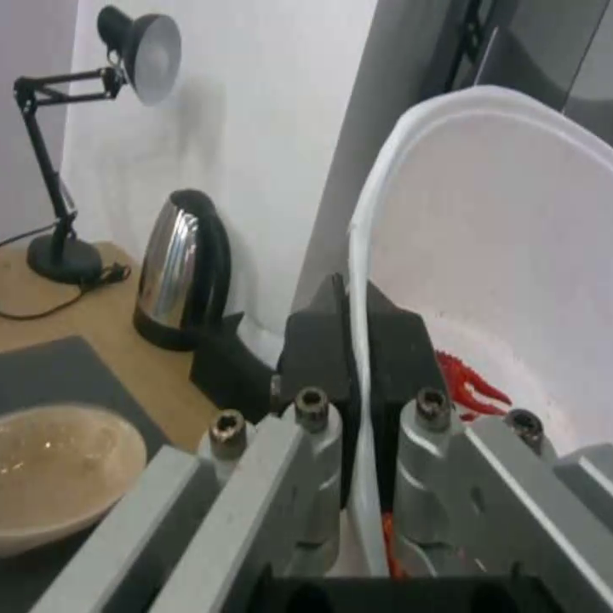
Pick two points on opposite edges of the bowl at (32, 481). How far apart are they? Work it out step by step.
Physical size ≈ 15.2 cm
Edges: (9, 413), (53, 540)
Apparent size = √((53 - 9)² + (540 - 413)²) = 134 px
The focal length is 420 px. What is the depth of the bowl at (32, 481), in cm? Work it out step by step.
Depth = focal length × physical size / apparent size = 420 × 15.2 / 134 = 47.6 cm
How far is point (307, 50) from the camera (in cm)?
76.4
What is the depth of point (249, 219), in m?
0.88
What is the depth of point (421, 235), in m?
0.18
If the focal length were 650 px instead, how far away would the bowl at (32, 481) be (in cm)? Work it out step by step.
Depth = focal length × physical size / apparent size = 650 × 15.2 / 134 = 73.7 cm
